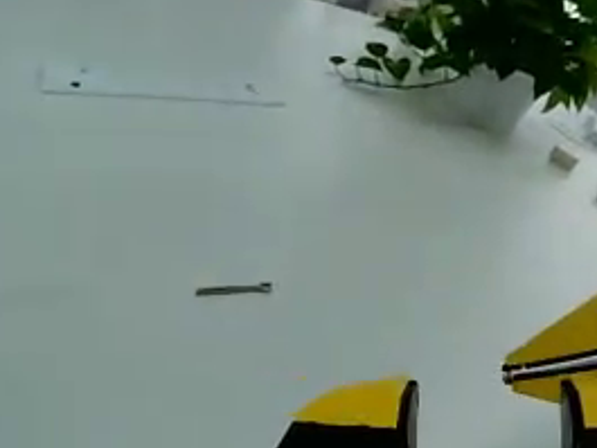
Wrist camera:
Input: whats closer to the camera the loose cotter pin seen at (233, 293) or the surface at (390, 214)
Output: The loose cotter pin seen at (233, 293) is nearer.
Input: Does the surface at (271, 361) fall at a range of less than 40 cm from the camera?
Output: yep
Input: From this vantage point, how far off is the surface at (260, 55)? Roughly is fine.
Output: About 67 cm.
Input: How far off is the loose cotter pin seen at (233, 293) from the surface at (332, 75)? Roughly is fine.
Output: My estimate is 50 cm.
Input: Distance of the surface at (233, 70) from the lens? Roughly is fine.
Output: It's roughly 59 cm from the lens.
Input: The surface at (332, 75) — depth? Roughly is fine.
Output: I'd say 71 cm.
